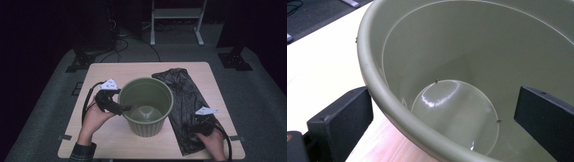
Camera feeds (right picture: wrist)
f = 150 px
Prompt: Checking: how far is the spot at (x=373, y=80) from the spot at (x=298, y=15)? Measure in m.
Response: 2.05m

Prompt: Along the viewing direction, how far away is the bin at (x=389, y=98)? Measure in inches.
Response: 3in

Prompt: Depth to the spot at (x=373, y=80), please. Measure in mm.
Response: 80mm

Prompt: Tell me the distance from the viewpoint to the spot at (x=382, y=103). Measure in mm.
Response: 74mm

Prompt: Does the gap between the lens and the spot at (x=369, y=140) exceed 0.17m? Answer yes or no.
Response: yes

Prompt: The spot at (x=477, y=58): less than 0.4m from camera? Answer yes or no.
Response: yes

